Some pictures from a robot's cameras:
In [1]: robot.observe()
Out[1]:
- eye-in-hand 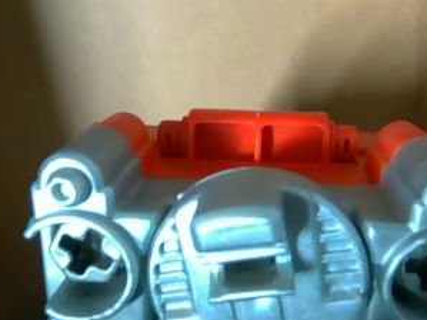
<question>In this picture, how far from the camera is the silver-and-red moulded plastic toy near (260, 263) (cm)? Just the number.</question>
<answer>7</answer>
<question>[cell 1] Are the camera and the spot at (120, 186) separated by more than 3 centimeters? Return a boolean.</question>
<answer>true</answer>
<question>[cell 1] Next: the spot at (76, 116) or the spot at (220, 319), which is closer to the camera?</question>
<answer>spot at (220, 319)</answer>
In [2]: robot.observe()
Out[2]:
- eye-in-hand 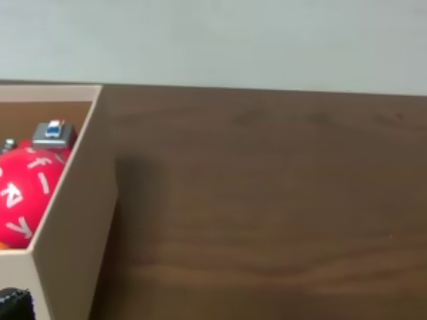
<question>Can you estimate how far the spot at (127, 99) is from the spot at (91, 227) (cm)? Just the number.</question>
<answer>30</answer>
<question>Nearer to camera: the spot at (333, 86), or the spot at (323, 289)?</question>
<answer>spot at (323, 289)</answer>
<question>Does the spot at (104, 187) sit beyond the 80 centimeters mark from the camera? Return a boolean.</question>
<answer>false</answer>
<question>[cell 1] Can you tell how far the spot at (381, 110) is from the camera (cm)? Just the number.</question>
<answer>17</answer>
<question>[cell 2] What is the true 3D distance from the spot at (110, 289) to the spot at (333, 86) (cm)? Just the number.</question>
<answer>40</answer>
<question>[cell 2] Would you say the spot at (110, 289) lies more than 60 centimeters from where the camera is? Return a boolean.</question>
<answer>false</answer>
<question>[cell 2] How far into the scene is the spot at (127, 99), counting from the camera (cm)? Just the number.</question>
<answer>58</answer>
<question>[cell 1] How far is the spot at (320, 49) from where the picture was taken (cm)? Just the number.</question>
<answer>17</answer>
